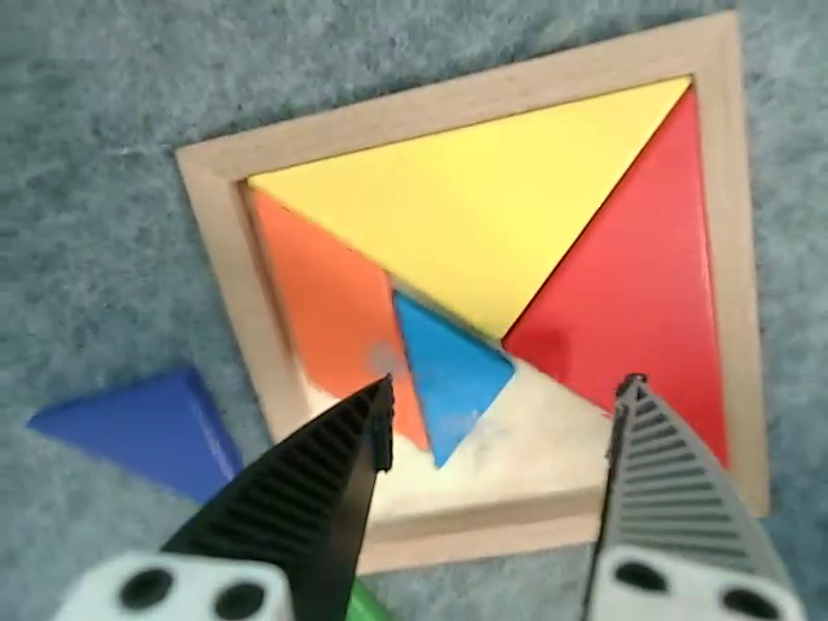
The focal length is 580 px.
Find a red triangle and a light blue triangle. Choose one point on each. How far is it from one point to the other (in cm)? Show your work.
Red triangle: pixel (625, 307), depth ≈ 13.5 cm
Light blue triangle: pixel (458, 374), depth ≈ 14.2 cm
Difference in the image plane ≈ 4.1 cm
Depth difference = 14.2 - 13.5 = 0.7 cm
Distance = √(difference in the image plane² + depth difference²) = √(4.1² + 0.7²) = 4.2 cm
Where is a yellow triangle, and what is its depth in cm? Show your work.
Location: (470, 212)
Edges: (468, 127), (513, 321)
Size in the image = √((513 - 468)² + (321 - 127)²) = 199 px
Physical size ≈ 4.5 cm
Depth = focal length · physical size / size in the image = 580 · 4.5 / 199 = 13.1 cm
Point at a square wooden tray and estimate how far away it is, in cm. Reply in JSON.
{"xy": [700, 48], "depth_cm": 11.9}
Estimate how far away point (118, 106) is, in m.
0.137
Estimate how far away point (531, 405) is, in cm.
15.2
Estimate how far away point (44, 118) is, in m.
0.139
